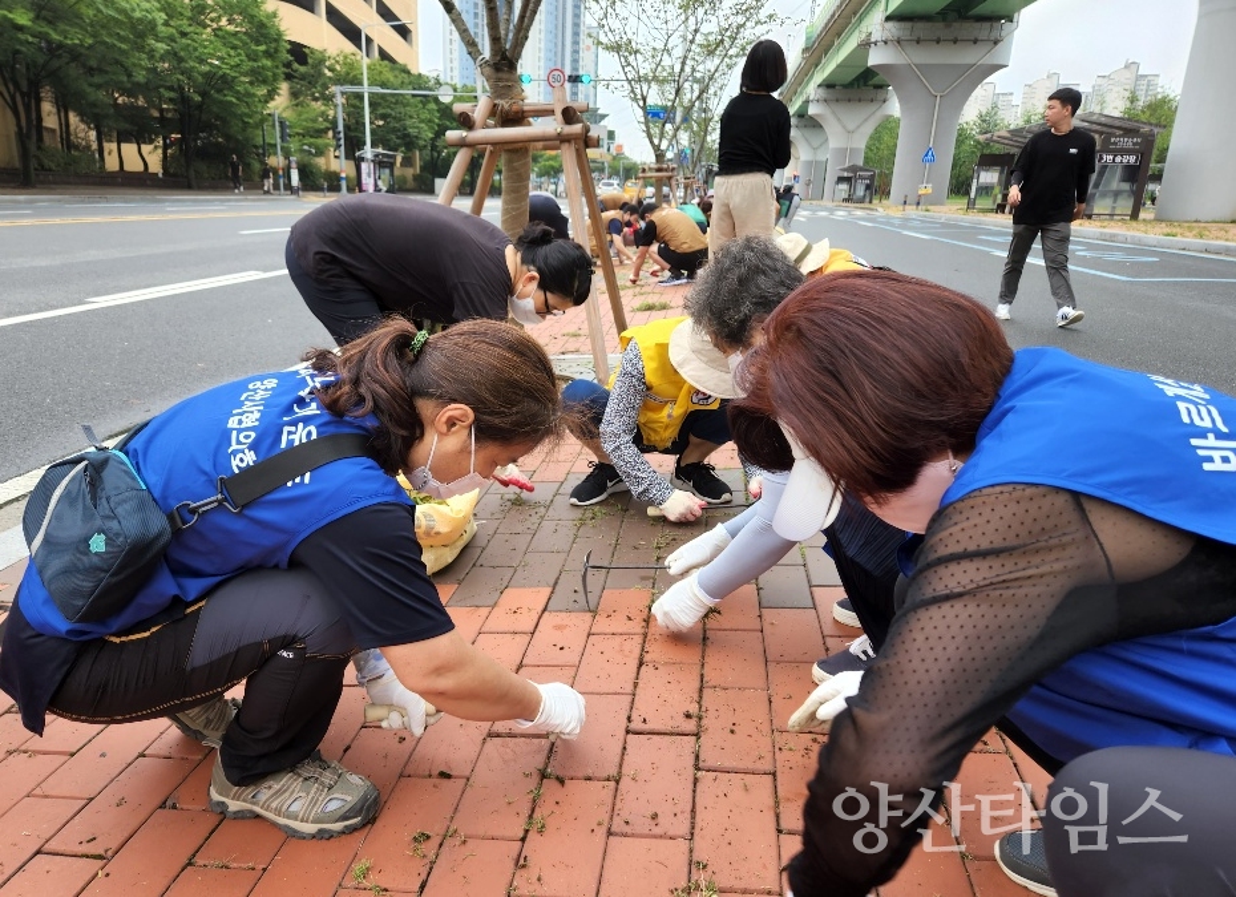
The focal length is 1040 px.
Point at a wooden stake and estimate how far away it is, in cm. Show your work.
Location: (581, 239)
Endpoints: (560, 85), (602, 380)
Size in the image = sqrt((602 - 560)^2 + (380 - 85)^2) = 298 px
True size: about 105.9 cm
Depth = focal length * true size / size in the image = 1040 * 105.9 / 298 = 369.6 cm
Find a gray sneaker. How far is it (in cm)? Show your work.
Location: (301, 799)
Endpoints: (210, 795), (378, 801)
Size in the image = sqrt((378 - 210)^2 + (801 - 795)^2) = 168 px
True size: about 24.8 cm
Depth = focal length * true size / size in the image = 1040 * 24.8 / 168 = 153.5 cm
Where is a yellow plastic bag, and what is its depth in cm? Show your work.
Location: (440, 516)
Endpoints: (399, 484), (475, 529)
Size in the image = sqrt((475 - 399)^2 + (529 - 484)^2) = 88 px
True size: about 19.2 cm
Depth = focal length * true size / size in the image = 1040 * 19.2 / 88 = 226.9 cm
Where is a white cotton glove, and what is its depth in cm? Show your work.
Location: (400, 704)
Endpoints: (368, 681), (431, 724)
Size in the image = sqrt((431 - 368)^2 + (724 - 681)^2) = 76 px
True size: about 12.5 cm
Depth = focal length * true size / size in the image = 1040 * 12.5 / 76 = 171.1 cm
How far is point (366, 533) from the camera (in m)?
1.320
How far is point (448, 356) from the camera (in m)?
1.438
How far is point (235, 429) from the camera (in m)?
1.408
